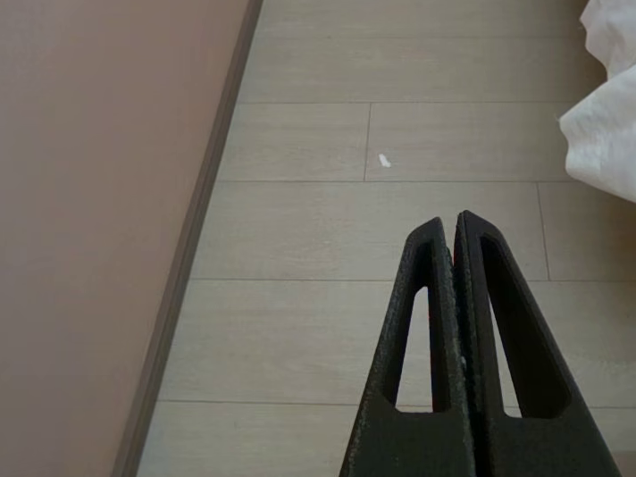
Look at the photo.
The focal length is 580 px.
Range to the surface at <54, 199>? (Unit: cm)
Roughly 64.4 cm
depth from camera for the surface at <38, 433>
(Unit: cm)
Roughly 61.8 cm
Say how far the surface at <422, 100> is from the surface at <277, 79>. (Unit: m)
Roughly 0.291 m
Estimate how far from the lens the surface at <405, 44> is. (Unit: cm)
Roughly 121.4 cm
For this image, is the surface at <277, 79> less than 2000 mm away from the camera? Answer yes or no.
Yes
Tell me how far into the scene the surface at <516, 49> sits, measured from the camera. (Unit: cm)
Roughly 115.7 cm
